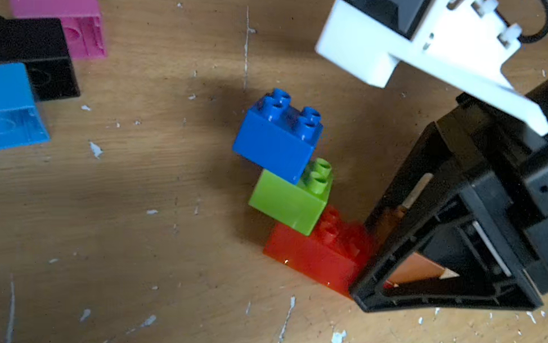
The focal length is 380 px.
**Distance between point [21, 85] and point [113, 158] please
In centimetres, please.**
4.7 cm.

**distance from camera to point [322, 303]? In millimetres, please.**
206 mm.

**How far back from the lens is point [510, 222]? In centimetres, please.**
12.8 cm.

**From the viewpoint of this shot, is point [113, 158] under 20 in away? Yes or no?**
Yes.

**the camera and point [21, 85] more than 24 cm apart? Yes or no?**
No.

